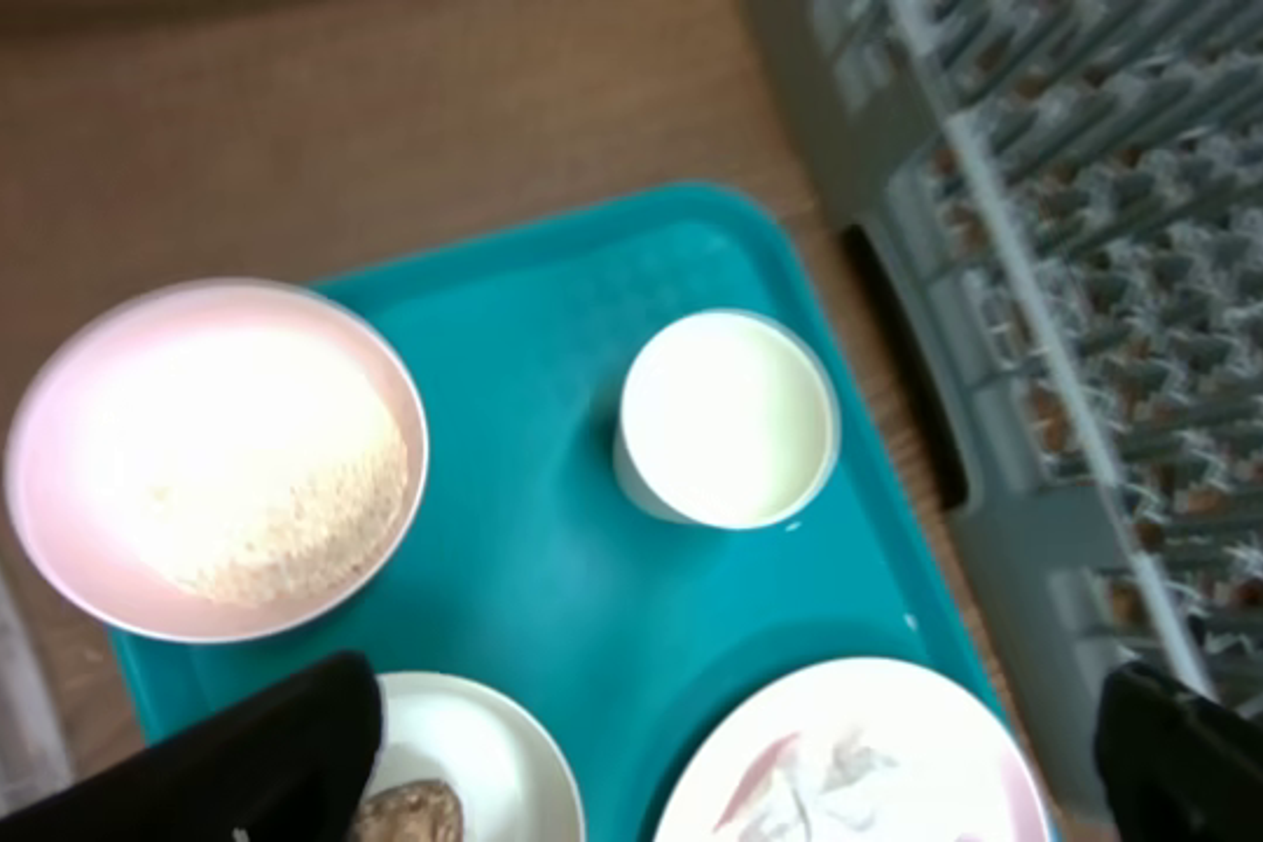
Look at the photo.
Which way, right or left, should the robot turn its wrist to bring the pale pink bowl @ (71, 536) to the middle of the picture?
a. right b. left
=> b
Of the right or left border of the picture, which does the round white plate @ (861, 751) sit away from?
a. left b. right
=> a
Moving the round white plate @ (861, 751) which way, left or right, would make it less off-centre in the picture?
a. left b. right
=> a
